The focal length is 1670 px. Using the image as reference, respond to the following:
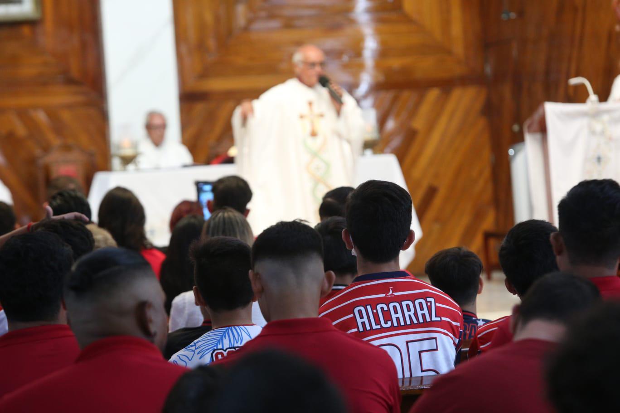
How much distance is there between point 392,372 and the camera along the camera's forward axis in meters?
3.82

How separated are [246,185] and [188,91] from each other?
9.14 m

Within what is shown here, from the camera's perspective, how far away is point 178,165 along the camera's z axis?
16.7 meters

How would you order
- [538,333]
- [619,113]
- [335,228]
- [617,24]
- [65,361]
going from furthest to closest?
[617,24]
[619,113]
[335,228]
[65,361]
[538,333]

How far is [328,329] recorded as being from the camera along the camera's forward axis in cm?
374

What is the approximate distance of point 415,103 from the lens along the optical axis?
18.4 m

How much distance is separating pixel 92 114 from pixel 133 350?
14686 mm

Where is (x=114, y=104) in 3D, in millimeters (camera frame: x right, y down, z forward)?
(-2048, -1070, 17500)

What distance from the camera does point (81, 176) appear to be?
16.9 m

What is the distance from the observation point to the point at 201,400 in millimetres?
2488

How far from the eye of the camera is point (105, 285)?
3.38 meters

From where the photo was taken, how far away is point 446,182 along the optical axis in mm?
18453

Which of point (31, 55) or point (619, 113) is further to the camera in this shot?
point (31, 55)

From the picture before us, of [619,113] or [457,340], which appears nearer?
[457,340]

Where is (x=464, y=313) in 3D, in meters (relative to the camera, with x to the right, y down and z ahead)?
(0.57, 0.39, 6.14)

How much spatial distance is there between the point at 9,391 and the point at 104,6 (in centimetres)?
1396

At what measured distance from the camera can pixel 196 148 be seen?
17984 mm

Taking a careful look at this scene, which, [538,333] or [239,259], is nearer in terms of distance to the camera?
[538,333]

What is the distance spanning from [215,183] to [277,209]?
4.83 metres

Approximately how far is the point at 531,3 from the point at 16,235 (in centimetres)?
1348

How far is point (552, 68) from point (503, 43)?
3.62 ft

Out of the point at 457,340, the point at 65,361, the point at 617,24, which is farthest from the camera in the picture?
the point at 617,24

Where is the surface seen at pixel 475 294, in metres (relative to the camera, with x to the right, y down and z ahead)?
(0.61, 0.32, 6.15)
